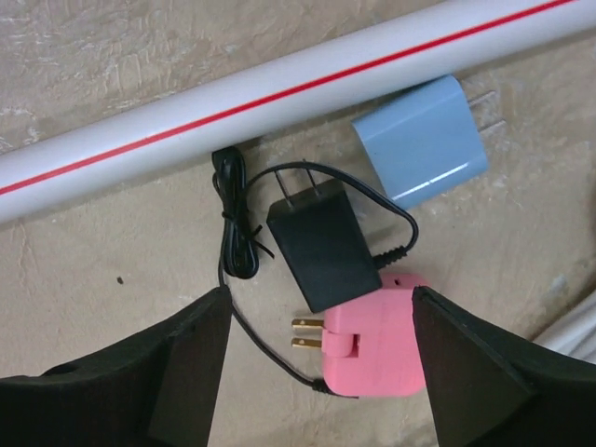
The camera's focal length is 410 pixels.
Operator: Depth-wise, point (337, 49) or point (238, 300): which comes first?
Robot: point (337, 49)
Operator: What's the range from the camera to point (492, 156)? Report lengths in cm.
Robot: 18.0
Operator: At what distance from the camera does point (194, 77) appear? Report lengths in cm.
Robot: 17.1
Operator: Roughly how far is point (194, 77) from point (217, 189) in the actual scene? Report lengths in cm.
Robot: 4.7
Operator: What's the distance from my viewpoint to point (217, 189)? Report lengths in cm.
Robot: 18.2
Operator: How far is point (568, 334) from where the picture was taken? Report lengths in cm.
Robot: 19.3
